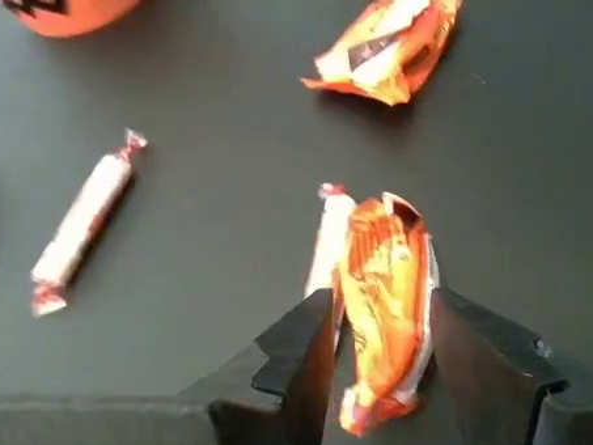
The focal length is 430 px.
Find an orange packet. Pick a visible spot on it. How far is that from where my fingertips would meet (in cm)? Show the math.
Where the fingertips would meet: at (386, 313), depth ≈ 11.0 cm
Orange packet: at (389, 276), depth ≈ 13.2 cm
Ahead = object depth - fingertip depth = 13.2 - 11.0 = 2.2 cm
Right of the fingertips ≈ 0.3 cm
Down from the fingertips ≈ -0.7 cm
Straight-line distance = sqrt(ahead^2 + right^2 + down^2) = sqrt(2.2^2 + 0.3^2 + (-0.7)^2) = 2.3 cm
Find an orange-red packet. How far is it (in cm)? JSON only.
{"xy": [377, 64], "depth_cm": 17.8}
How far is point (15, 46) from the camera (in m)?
0.286
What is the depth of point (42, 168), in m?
0.227
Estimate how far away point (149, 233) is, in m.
0.191
